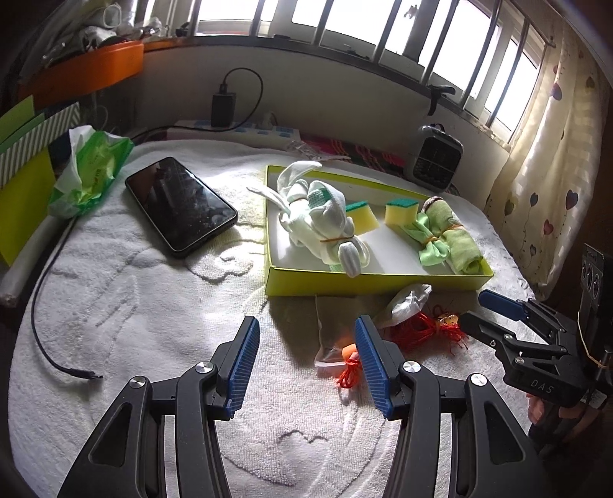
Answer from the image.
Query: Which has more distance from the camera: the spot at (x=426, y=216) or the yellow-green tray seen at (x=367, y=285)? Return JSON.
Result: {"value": "spot at (x=426, y=216)"}
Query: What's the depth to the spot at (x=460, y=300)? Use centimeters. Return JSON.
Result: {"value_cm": 23.4}
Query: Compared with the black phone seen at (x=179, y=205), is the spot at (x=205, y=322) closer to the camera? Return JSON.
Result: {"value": true}
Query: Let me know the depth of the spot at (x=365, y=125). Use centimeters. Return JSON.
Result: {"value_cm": 49.1}
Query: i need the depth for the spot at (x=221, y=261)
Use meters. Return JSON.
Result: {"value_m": 0.196}
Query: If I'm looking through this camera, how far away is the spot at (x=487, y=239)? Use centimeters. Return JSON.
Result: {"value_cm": 36.3}
